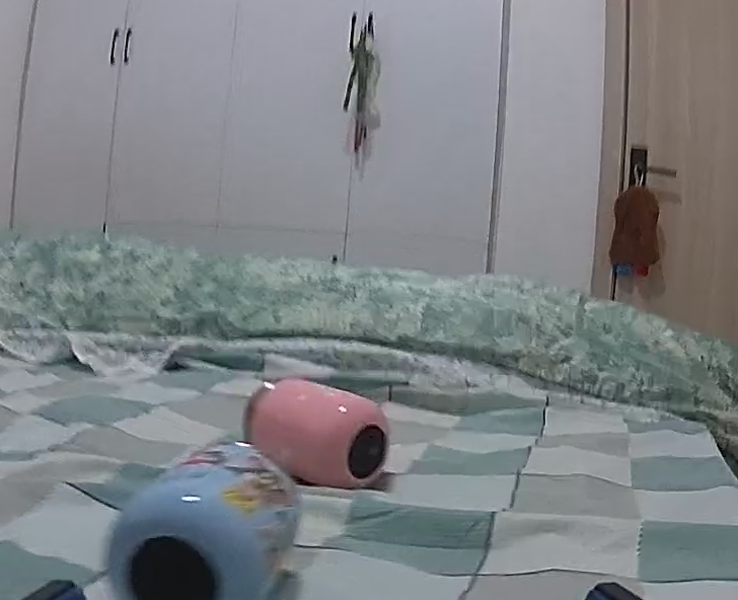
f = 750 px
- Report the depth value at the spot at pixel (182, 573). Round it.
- Roughly 1 foot
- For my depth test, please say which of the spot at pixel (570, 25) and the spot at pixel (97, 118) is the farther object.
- The spot at pixel (97, 118)
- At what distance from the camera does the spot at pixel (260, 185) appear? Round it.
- Roughly 8 feet
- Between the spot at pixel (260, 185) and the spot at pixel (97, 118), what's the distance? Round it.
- Roughly 2 feet
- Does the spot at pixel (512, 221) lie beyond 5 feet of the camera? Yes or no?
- Yes
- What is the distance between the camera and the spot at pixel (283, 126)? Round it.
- Roughly 8 feet
